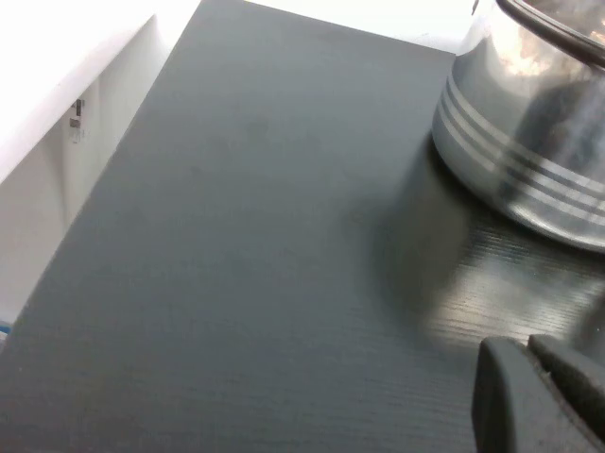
Work out how far pixel (x=156, y=145) is from the camera's viewpoint. 14.0 in
What is the distance between the camera and pixel (x=244, y=416)? 9.0 in
How much is the distance from pixel (x=450, y=297) to pixel (x=190, y=374)? 5.8 in
